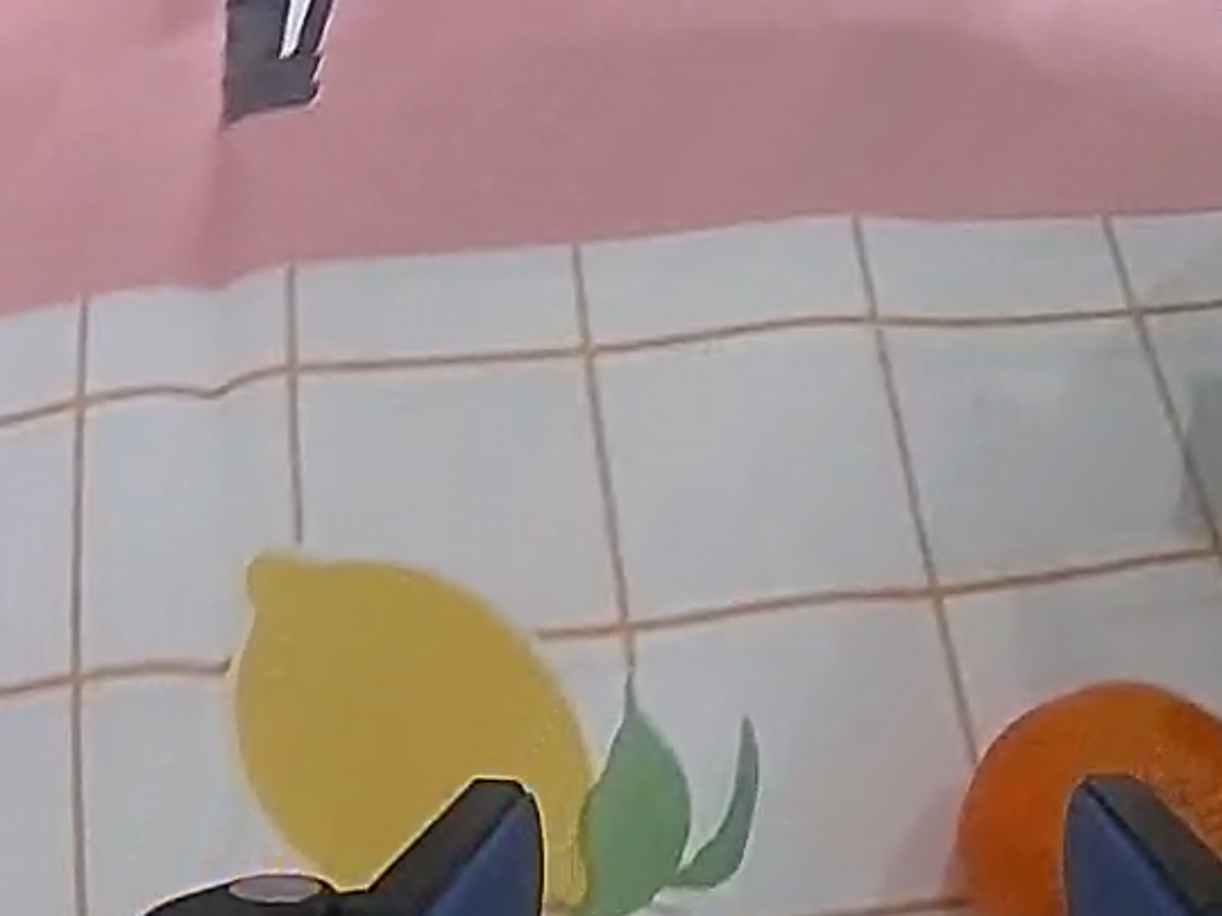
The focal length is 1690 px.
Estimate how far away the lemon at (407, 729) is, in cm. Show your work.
Real size ≈ 5.4 cm
Endpoints: (234, 710), (585, 749)
Size in pixels = √((585 − 234)² + (749 − 710)²) = 353 px
Depth = focal length × real size ÷ size in pixels = 1690 × 5.4 ÷ 353 = 25.9 cm
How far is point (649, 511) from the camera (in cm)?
26.9
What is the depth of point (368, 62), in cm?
31.2
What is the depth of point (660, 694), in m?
0.25
